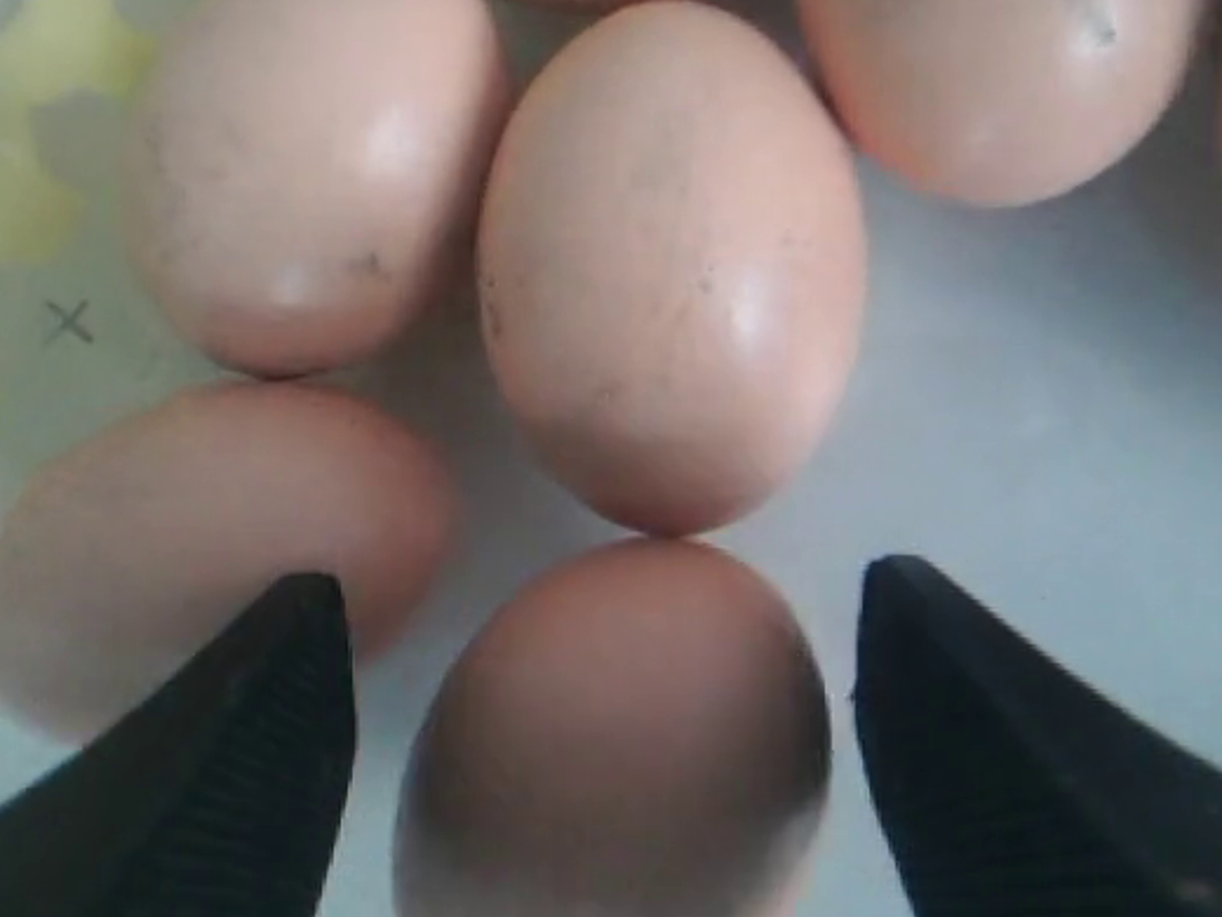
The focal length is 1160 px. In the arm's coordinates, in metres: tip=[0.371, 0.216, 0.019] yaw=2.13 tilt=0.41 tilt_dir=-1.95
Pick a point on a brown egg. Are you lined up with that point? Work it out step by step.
Brown egg: pixel (619, 779)
Where the gripper would land: (600, 653)
Error right in the picture ≈ 0.007 m
Error up in the picture ≈ -0.004 m
Picture right, in the arm's axes = (cos(yaw), sin(yaw)) = (cos(2.13), sin(2.13)) = (-0.531, 0.848)
Picture up, in the arm's axes = (-sin(yaw), cos(yaw)) = (-0.848, -0.531)
Move = error right × picture right + error up × picture up = 0.007 × (-0.531, 0.848) + (-0.004) × (-0.848, -0.531) = (0.000, 0.008) m
Target = tip + move = (0.371, 0.216) + (0.000, 0.008) = (0.371, 0.224) m
Length of the move = √(0.000² + 0.008²) = 0.008 m
Lined up (within 0.02 m)? 0.008 < 0.02, so yes
